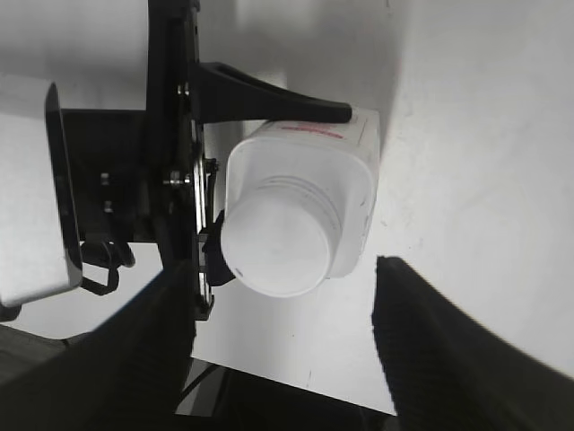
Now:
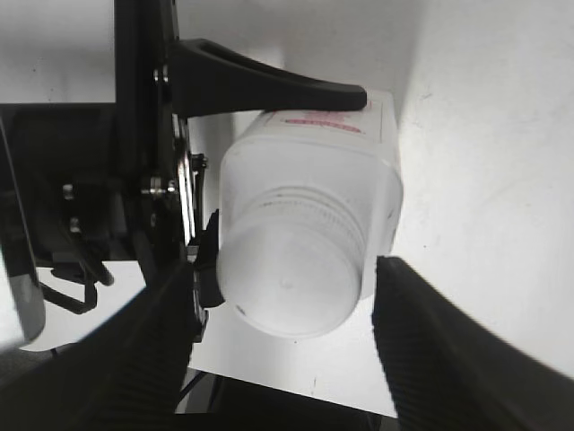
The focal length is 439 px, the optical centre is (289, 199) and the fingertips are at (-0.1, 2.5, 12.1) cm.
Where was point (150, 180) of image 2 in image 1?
[170, 173]
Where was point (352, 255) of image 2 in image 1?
[326, 228]
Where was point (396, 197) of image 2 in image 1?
[369, 189]
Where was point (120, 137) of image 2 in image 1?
[148, 137]
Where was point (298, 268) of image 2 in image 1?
[284, 237]
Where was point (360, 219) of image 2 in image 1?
[337, 204]
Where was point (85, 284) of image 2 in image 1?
[109, 268]
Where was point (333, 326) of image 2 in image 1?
[311, 286]
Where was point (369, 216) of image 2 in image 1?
[344, 202]
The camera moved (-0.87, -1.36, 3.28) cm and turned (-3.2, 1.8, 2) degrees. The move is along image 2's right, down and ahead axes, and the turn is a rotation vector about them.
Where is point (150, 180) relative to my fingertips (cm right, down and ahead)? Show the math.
Same point in image 1: (170, 173)
Lens distortion: small
With the camera's turn undone = (170, 173) rotated by (3.2, -1.8, -2) degrees = (153, 152)
Shift in y = 152 - 180 = -28 px
Pixels from centre = 152 - 199 = -47 px
Depth = (focal length * move down - pixels from centre * move ahead) / shift = (439 * (-1.36) - (-47) * 3.28) / (-28) = (-597.04 - (-154.16)) / (-28) = -442.88 / (-28) = 15.8 cm
Right of the camera = (x - centre x) * depth / focal length = (150 - 289) * 15.8 / 439 = -5.0 cm
Down from the camera = (y - centre y) * depth / focal length = (180 - 199) * 15.8 / 439 = -0.7 cm
Offset = (right, down, depth) - fingertips = (-5.0, -0.7, 15.8) - (-0.1, 2.5, 12.1) = (-4.9, -3.2, 3.7) cm
Would the fingertips close on that exact spot? no
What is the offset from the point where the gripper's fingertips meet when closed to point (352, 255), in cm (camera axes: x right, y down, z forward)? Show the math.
Same point in image 1: (326, 228)
Lens distortion: small
With the camera's turn undone = (326, 228) rotated by (3.2, -1.8, -2) degrees = (313, 202)
Shift in y = 202 - 255 = -53 px
Pixels from centre = 202 - 199 = 3 px
Depth = (focal length * move down - pixels from centre * move ahead) / shift = (439 * (-1.36) - 3 * 3.28) / (-53) = (-597.04 - 9.84) / (-53) = -606.88 / (-53) = 11.5 cm
Right of the camera = (x - centre x) * depth / focal length = (352 - 289) * 11.5 / 439 = 1.7 cm
Down from the camera = (y - centre y) * depth / focal length = (255 - 199) * 11.5 / 439 = 1.5 cm
Offset = (right, down, depth) - fingertips = (1.7, 1.5, 11.5) - (-0.1, 2.5, 12.1) = (1.8, -1.0, -0.6) cm
Would the fingertips close on that exact spot? maybe
